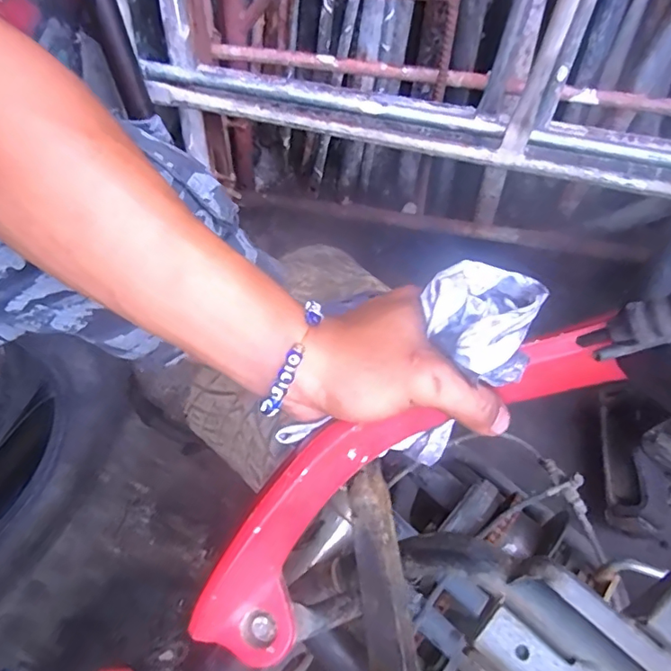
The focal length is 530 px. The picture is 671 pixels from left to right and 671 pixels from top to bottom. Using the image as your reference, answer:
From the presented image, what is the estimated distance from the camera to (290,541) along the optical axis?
28.2cm

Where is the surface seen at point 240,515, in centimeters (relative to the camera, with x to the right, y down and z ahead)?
(-18.6, 35.4, 101.8)

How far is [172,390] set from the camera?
1.154 metres

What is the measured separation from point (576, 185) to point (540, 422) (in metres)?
0.557

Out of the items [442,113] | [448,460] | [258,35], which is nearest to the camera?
[442,113]

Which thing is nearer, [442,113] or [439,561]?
[439,561]

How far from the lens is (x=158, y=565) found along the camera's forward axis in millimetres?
974

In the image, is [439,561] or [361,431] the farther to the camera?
[439,561]

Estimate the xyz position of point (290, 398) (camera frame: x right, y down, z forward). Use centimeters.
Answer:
(-2.3, 3.1, 25.9)

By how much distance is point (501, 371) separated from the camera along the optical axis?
242mm

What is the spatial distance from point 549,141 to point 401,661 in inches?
31.02

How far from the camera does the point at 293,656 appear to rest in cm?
62.2

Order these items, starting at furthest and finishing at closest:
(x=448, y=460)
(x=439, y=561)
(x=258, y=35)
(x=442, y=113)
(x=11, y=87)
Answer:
(x=258, y=35), (x=448, y=460), (x=442, y=113), (x=439, y=561), (x=11, y=87)

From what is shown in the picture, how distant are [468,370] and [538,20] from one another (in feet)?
3.353

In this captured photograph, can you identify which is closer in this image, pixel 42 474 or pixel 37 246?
pixel 37 246

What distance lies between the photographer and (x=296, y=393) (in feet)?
0.836

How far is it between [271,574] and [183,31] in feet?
2.830

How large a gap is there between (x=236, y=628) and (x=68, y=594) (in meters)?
0.842

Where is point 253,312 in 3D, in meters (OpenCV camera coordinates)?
(-0.039, -0.010, 0.244)

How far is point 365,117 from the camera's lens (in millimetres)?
868

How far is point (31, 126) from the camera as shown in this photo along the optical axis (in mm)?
229

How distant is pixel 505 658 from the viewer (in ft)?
0.929

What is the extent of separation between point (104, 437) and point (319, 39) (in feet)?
3.068
